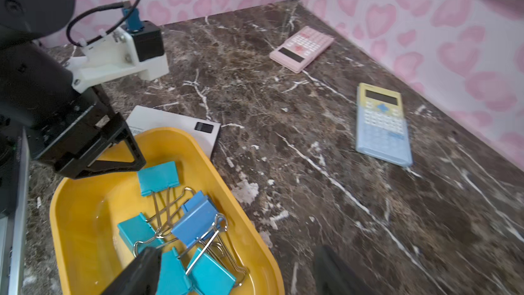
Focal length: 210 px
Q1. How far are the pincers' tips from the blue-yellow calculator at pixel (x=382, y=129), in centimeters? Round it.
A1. approx. 37 cm

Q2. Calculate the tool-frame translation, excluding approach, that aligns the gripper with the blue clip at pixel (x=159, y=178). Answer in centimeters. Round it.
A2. 10 cm left and 8 cm down

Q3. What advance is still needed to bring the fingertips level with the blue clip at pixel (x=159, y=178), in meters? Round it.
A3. approx. 0.17 m

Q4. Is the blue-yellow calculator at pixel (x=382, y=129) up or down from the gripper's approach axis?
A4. down

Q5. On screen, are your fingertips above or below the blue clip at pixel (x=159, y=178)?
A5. below

